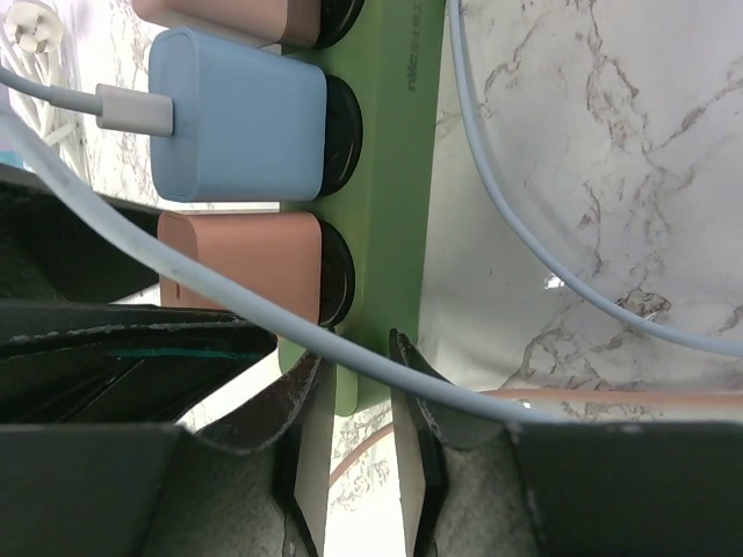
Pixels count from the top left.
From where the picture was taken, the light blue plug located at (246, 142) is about one hundred seventeen millimetres away.
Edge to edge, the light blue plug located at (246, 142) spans forty-one millimetres.
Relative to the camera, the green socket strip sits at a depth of one hundred twenty-seven millimetres.
